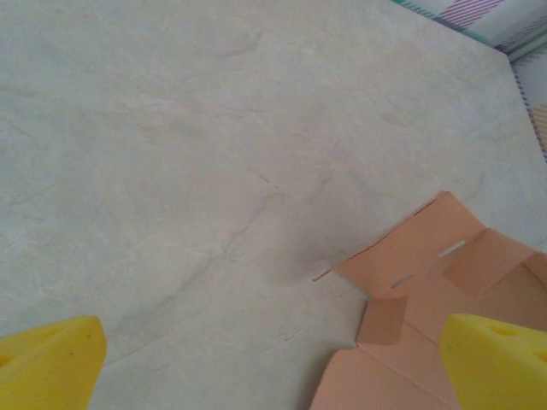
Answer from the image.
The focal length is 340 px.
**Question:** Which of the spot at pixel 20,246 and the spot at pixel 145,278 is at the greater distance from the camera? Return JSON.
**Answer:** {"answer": "spot at pixel 145,278"}

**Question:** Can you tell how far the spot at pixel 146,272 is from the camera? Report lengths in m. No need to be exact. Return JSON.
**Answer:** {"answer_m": 0.19}

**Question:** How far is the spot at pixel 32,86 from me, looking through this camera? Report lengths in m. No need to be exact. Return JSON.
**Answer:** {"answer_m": 0.19}

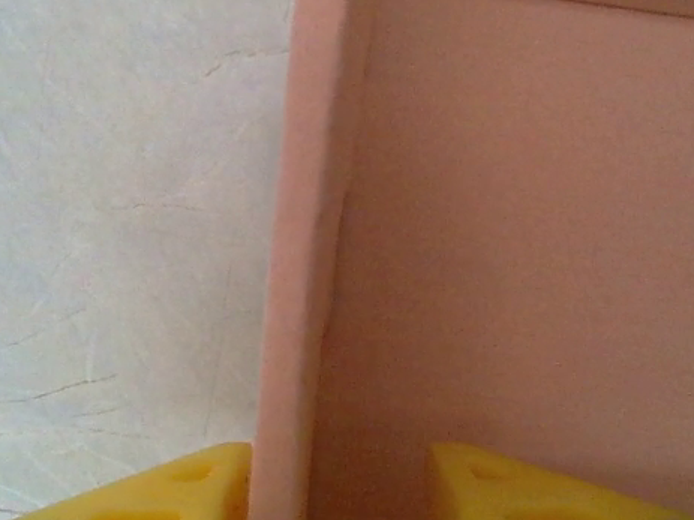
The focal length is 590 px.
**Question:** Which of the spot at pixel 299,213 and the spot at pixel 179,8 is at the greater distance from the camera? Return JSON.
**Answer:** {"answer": "spot at pixel 179,8"}

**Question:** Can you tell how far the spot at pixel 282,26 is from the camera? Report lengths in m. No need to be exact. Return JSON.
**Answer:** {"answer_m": 0.10}

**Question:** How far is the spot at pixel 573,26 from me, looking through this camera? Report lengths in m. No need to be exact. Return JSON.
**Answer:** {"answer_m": 0.10}

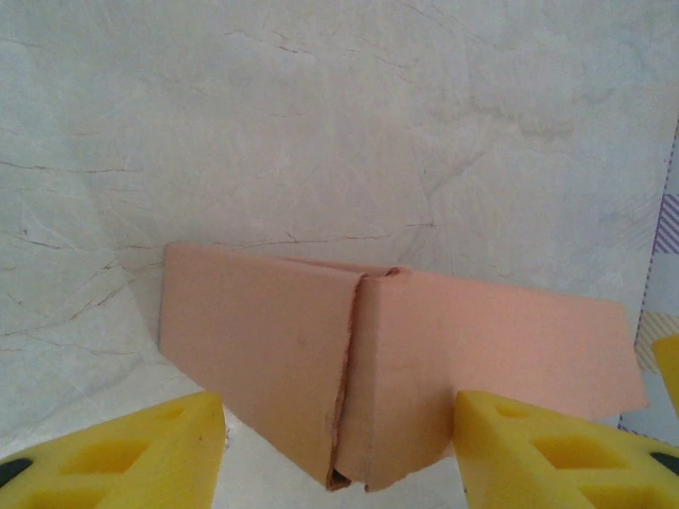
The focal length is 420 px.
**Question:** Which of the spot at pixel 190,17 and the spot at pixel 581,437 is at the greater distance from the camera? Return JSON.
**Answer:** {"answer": "spot at pixel 190,17"}

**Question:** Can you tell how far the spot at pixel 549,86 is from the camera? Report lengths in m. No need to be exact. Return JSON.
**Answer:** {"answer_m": 0.32}

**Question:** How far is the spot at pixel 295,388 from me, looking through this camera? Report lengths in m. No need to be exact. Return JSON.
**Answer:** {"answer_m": 0.09}

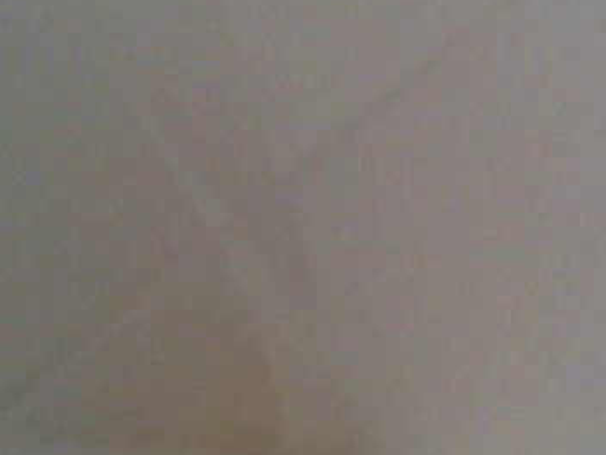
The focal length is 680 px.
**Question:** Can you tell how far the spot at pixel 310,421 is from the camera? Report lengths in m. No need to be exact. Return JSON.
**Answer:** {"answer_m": 0.10}

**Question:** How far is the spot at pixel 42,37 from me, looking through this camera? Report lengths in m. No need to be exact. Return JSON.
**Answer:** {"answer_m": 0.09}

